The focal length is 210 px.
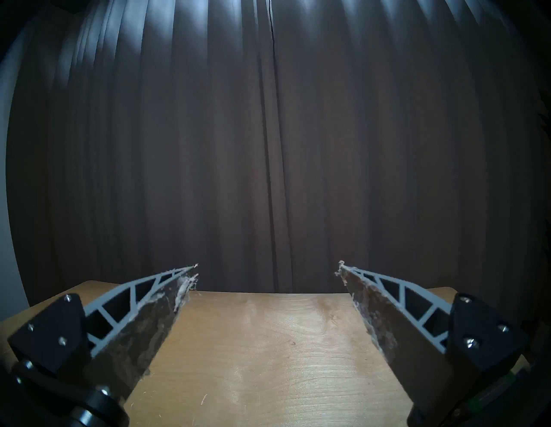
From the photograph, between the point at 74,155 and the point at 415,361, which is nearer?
the point at 415,361

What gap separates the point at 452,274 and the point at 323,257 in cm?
71.7

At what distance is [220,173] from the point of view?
3.427 ft

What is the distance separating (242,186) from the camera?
1.037 m

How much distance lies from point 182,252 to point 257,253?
423 mm

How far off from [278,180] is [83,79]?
157.5 centimetres

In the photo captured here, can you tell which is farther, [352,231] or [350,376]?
[352,231]

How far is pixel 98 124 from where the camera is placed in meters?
1.123

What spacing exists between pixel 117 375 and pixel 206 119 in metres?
1.140

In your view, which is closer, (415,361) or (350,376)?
(415,361)

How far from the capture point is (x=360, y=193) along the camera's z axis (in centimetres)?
99.3

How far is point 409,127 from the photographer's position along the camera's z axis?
0.930 metres

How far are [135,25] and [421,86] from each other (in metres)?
1.750

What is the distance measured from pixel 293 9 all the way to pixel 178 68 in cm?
69.2

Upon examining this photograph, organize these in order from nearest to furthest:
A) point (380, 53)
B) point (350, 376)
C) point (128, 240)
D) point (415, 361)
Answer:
point (415, 361)
point (350, 376)
point (380, 53)
point (128, 240)

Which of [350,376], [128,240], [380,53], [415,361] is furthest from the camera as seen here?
[128,240]

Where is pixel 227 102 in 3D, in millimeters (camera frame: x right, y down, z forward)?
(-224, -550, 1004)

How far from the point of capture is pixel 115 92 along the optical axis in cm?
109.2

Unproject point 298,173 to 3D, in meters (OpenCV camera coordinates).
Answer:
(0.129, -0.189, 1.016)

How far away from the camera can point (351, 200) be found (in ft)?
3.285

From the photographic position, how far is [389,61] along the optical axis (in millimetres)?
906

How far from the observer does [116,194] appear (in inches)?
45.22

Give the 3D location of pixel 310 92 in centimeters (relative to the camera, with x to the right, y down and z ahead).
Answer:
(18.7, -58.2, 97.0)
